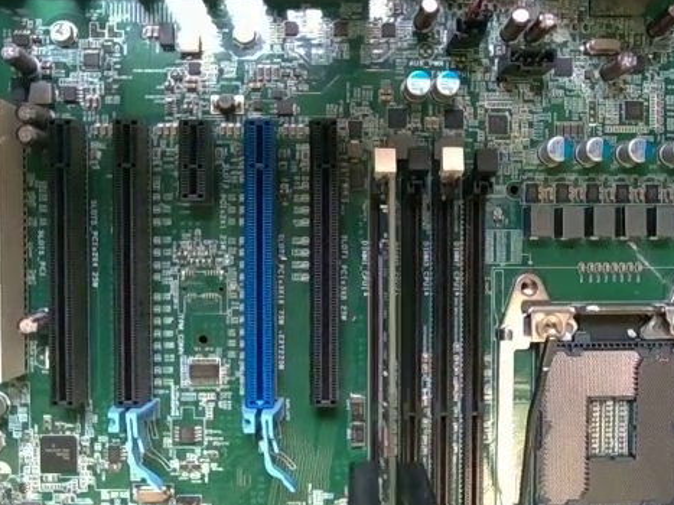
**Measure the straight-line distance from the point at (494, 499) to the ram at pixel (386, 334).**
They're about 66 mm apart.

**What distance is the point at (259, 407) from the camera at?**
The point at (259, 407) sits about 175 mm away.

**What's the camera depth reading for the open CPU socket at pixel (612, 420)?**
The open CPU socket at pixel (612, 420) sits about 187 mm away.

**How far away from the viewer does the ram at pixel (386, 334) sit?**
Maybe 187 mm.

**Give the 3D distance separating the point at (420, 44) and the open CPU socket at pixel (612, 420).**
approx 141 mm

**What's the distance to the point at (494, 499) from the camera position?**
Depth: 186 mm.

